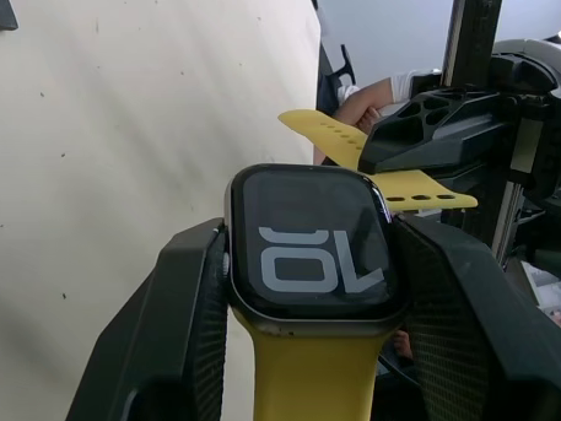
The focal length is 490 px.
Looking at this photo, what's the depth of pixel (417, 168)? Approx. 13.9 cm
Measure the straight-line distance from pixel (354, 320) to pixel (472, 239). Approx. 2.5 cm
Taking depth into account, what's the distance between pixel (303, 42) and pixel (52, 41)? Approx. 39.6 cm
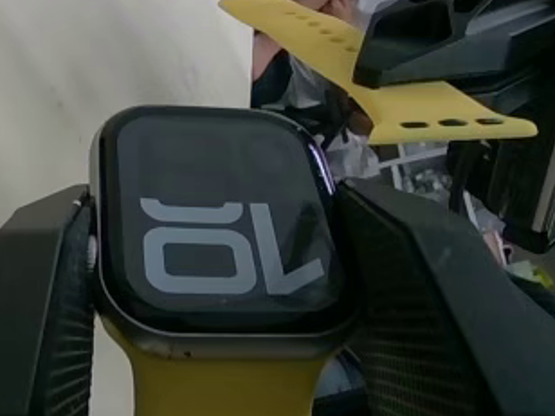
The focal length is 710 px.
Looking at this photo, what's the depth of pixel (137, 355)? Approx. 8.5 cm
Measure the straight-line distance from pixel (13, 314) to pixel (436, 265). Approx. 4.3 cm
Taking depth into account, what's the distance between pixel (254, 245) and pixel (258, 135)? Approx. 2.2 cm
